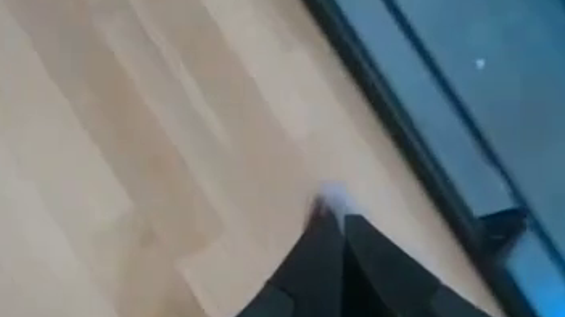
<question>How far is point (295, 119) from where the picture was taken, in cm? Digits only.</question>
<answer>45.5</answer>
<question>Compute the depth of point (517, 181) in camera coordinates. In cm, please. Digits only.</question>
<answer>209.8</answer>
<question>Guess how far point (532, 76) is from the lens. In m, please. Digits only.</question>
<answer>2.414</answer>
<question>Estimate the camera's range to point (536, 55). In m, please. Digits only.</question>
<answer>2.491</answer>
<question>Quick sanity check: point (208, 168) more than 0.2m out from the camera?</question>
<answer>yes</answer>
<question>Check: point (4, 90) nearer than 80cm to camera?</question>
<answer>yes</answer>
